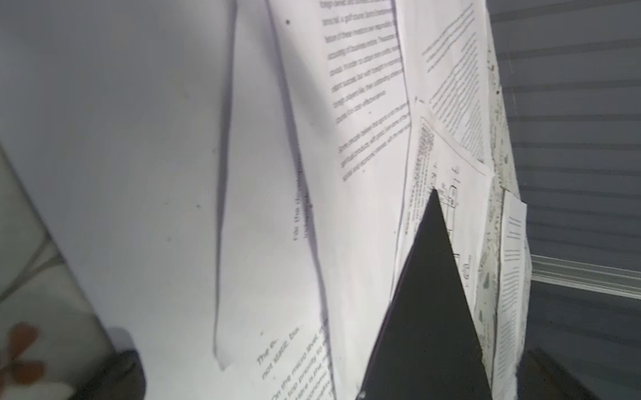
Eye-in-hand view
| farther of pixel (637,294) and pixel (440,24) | pixel (637,294) |
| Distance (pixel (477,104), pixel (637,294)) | 26 in |
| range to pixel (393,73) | 8 in |
